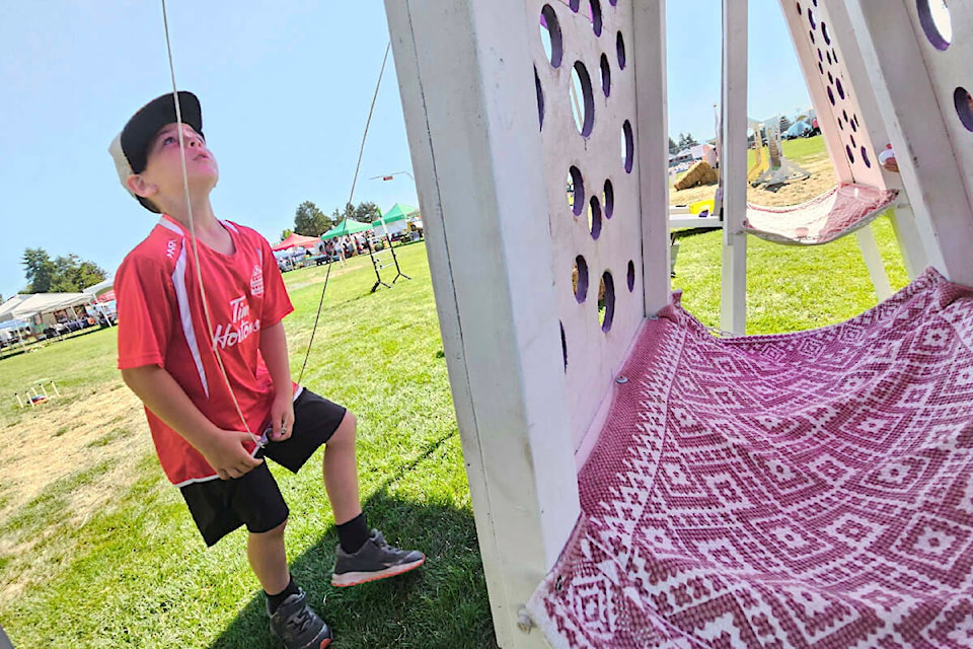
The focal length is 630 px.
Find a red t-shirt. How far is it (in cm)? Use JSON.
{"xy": [188, 338], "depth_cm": 112.5}
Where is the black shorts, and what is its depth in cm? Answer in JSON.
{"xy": [260, 483], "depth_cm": 123.6}
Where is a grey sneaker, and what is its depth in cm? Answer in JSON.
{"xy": [373, 562], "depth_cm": 145.1}
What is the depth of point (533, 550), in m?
0.772
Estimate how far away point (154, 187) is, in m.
1.093
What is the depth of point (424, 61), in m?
0.687
